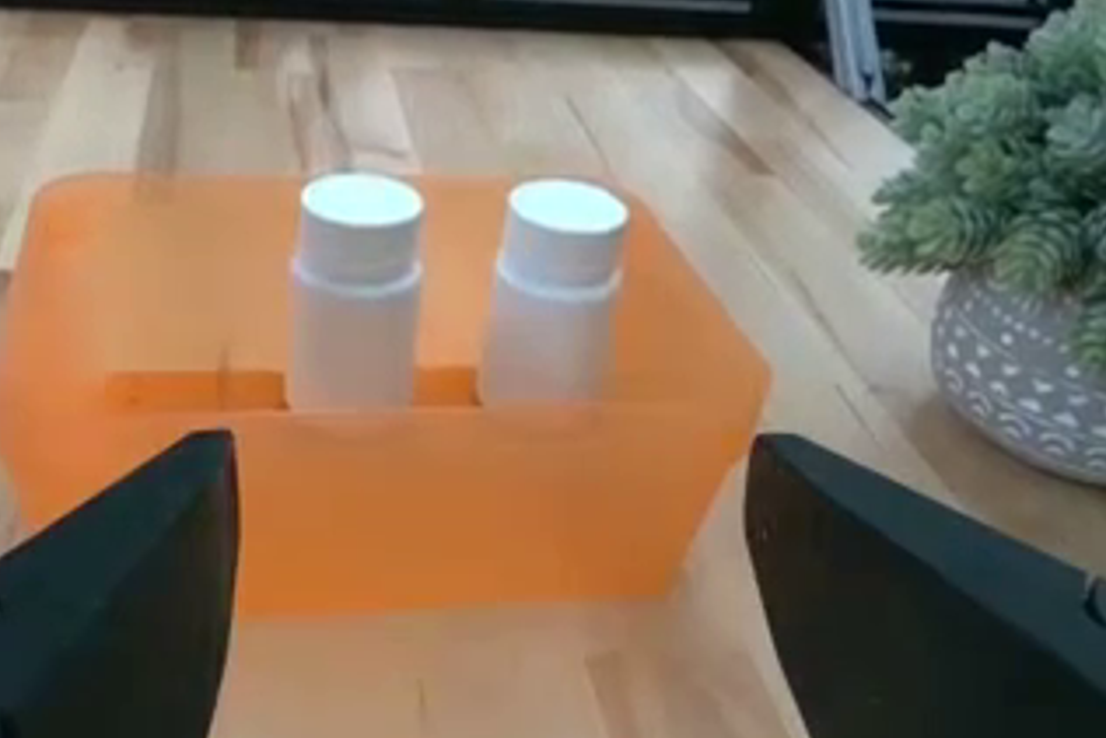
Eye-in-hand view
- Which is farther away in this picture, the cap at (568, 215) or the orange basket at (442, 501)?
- The cap
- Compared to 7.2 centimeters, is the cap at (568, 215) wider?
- No
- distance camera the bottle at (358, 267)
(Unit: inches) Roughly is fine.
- 12 inches
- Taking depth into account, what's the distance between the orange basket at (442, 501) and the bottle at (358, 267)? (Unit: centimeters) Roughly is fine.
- 7 centimeters
